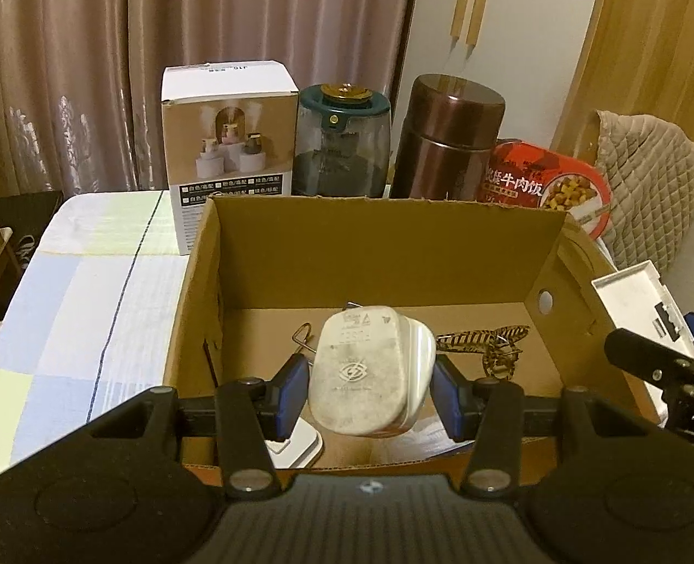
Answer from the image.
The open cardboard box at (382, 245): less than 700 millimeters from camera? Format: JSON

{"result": true}

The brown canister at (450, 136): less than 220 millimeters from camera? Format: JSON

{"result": false}

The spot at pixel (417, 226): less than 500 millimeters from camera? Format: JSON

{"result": true}

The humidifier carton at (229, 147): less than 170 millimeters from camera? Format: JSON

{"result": false}

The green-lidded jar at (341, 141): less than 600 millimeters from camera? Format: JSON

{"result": true}

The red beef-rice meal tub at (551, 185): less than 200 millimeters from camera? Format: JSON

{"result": false}

